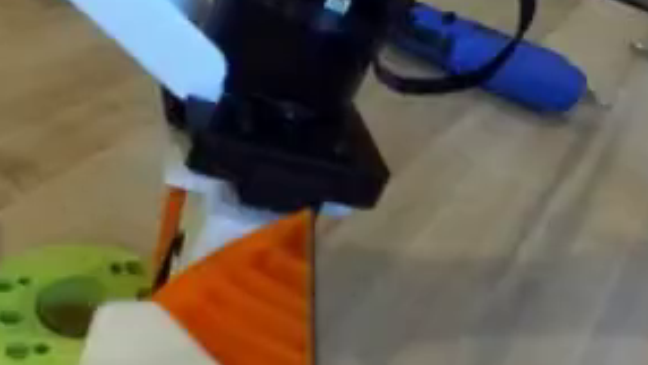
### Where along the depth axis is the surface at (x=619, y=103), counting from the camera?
It's 70.0 cm away.

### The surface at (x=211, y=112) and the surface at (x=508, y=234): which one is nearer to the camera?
The surface at (x=211, y=112) is nearer the lens.

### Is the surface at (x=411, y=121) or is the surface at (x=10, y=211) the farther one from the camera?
The surface at (x=411, y=121), by depth.

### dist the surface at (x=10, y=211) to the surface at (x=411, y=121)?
About 28.8 cm apart.

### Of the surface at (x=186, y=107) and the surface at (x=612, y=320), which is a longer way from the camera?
The surface at (x=612, y=320) is the more distant one.

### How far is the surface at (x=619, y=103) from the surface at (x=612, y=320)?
29.6 cm or so.

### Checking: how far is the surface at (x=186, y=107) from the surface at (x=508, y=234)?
Roughly 30.1 cm.

